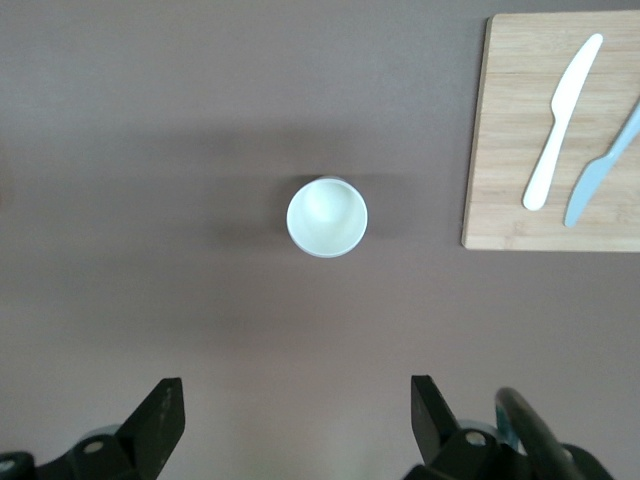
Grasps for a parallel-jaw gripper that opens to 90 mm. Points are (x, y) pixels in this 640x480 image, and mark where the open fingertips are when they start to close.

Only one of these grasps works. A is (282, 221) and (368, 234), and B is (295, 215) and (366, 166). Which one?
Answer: A

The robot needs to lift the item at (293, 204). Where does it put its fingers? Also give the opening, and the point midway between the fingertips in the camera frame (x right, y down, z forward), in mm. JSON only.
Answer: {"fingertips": [[286, 202], [371, 213]], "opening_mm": 90, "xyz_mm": [7, -35, 407]}

